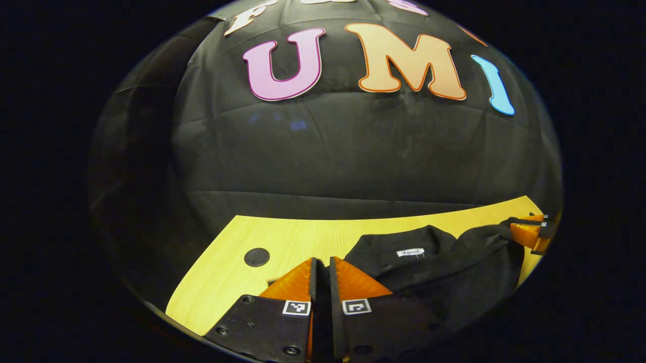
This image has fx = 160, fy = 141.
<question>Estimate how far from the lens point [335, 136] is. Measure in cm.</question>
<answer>41.3</answer>
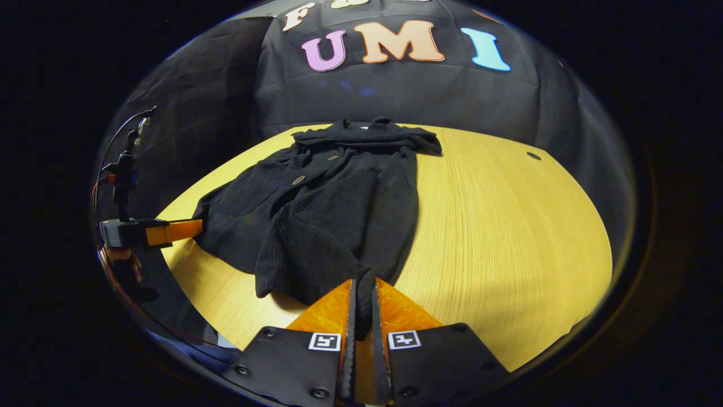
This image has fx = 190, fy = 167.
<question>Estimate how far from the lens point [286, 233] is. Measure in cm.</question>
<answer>16.7</answer>
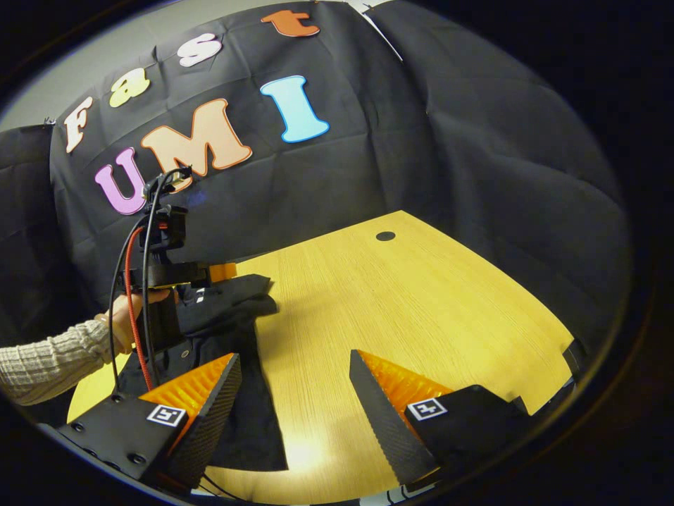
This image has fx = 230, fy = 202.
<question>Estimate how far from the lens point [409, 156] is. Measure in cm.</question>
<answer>84.4</answer>
